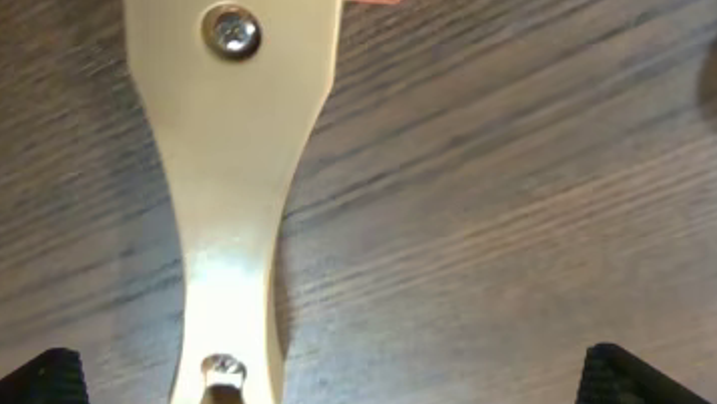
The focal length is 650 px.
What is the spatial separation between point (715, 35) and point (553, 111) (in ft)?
0.101

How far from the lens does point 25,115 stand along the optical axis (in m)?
0.127

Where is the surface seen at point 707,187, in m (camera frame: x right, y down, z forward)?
(0.071, -0.003, 0.134)

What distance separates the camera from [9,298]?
0.504 feet

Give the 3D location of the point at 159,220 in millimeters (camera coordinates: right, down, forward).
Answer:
(-43, 4, 140)

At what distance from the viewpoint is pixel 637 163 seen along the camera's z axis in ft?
0.430

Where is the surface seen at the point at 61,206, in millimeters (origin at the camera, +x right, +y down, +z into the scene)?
(-64, 1, 139)

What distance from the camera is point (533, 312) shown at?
154mm

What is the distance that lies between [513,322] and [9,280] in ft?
0.386

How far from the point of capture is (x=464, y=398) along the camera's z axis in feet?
0.559

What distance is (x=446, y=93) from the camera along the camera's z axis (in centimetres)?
12.3

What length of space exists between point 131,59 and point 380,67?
0.147 ft

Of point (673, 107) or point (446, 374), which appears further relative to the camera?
point (446, 374)

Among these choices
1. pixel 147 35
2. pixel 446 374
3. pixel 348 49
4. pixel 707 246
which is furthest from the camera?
pixel 446 374

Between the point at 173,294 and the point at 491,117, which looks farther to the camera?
the point at 173,294

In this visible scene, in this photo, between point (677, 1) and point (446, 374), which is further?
point (446, 374)

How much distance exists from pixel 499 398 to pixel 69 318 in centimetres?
10.8

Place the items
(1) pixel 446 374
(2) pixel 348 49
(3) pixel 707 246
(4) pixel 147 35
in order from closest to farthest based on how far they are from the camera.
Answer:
1. (4) pixel 147 35
2. (2) pixel 348 49
3. (3) pixel 707 246
4. (1) pixel 446 374

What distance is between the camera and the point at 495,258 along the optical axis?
0.475 feet

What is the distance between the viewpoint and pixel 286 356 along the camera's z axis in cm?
16.3

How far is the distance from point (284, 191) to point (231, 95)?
0.020 m

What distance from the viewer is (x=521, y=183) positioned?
0.134m
